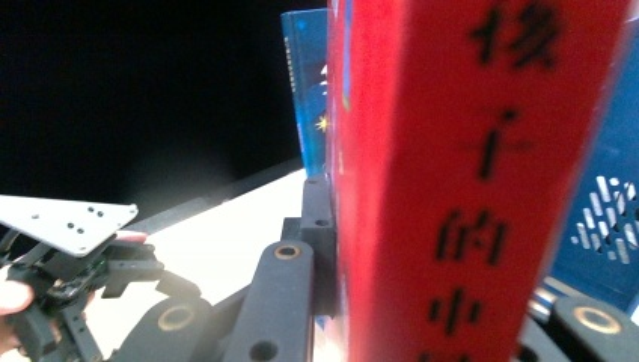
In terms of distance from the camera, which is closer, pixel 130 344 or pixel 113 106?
pixel 130 344

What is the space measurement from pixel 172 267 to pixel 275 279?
42.8 cm

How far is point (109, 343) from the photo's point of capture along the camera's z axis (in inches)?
13.67

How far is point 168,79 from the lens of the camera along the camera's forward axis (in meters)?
0.912

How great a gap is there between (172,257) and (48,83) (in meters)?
0.622

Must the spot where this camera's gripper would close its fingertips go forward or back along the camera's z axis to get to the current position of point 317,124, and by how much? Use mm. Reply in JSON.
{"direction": "forward", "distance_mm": 205}

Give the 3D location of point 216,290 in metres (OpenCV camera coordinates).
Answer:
(-0.125, 0.134, 0.400)

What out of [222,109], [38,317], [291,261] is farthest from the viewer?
[222,109]

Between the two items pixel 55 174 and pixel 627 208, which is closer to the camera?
pixel 627 208

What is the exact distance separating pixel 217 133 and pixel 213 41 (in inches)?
10.76

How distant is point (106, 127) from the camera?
33.92 inches

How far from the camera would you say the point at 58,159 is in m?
0.820

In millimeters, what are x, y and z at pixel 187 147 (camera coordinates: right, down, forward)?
(-404, -103, 1008)

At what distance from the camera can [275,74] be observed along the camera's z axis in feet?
3.585

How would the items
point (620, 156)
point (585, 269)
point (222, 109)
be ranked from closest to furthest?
point (620, 156), point (585, 269), point (222, 109)

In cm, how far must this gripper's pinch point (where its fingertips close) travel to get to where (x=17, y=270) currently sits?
25.1

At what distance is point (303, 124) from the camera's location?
313 millimetres

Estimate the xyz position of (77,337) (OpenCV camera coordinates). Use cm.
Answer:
(-16.8, 10.9, 22.6)

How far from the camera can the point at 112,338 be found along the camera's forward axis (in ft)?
1.153

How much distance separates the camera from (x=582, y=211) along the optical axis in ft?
1.098

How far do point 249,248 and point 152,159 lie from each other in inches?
25.66

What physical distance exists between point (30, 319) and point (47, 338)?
1.7 cm

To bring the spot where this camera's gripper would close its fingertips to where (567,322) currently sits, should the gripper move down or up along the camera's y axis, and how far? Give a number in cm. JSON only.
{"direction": "down", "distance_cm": 1.8}

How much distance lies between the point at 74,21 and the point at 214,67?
339 mm

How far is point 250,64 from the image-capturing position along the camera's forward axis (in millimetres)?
1035

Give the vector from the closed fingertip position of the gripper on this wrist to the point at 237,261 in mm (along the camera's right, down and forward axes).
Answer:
(-119, 103, 329)

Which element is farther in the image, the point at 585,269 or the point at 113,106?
the point at 113,106
